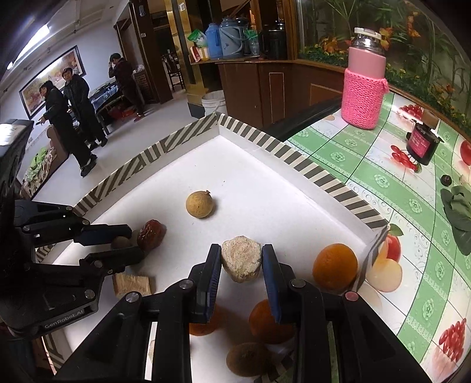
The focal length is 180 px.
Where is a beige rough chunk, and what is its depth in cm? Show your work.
Pixel: (241, 252)
Edges: (241, 235), (241, 282)
Apparent size = 282 - 235 = 47 px
True size ~ 3.1 cm
Distance = focal length * true size / apparent size = 180 * 3.1 / 47 = 11.9 cm
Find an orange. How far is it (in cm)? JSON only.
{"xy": [336, 265], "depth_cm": 10.0}
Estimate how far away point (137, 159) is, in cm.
17.0
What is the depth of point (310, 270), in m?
0.126
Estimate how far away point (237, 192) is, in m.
0.175
